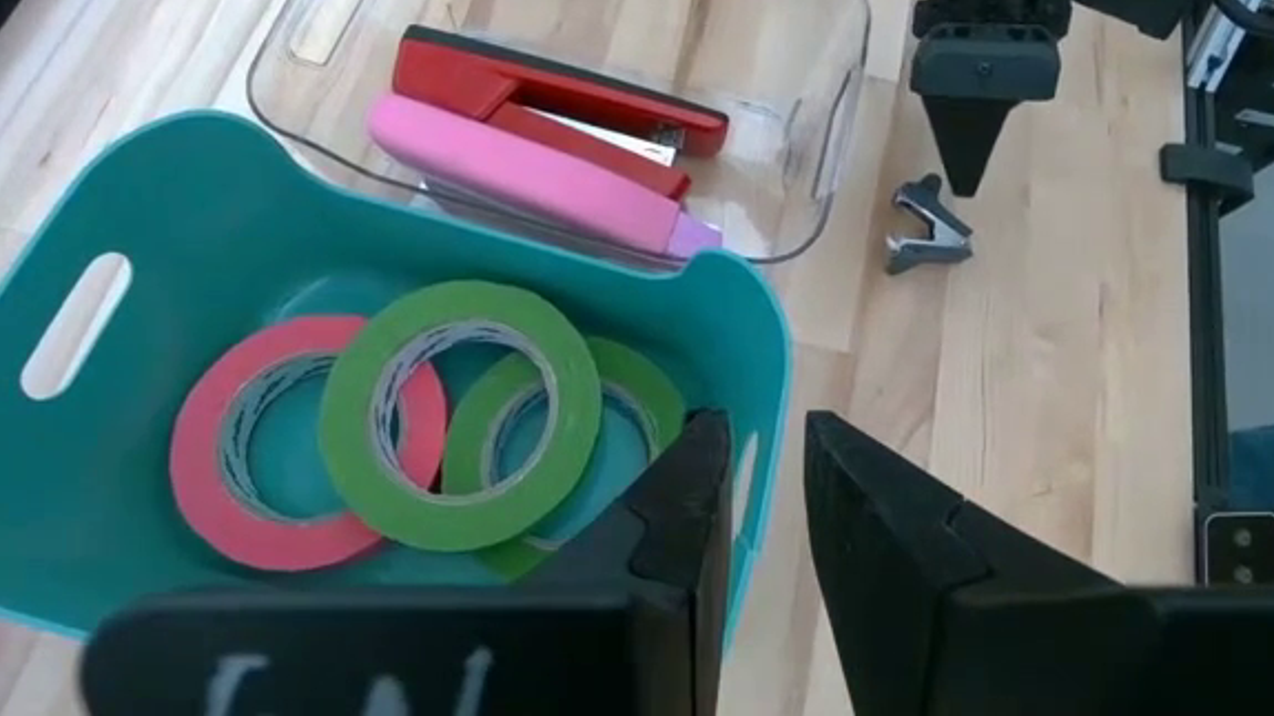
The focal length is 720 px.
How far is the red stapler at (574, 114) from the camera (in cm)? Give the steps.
True span ≈ 16.3 cm
Edges: (397, 55), (693, 154)
Span in the image = √((693 − 397)² + (154 − 55)²) = 312 px
Distance from the camera = focal length × true span / span in the image = 720 × 16.3 / 312 = 37.6 cm
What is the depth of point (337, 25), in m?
0.433
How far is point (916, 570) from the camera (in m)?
0.062
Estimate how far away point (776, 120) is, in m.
0.438
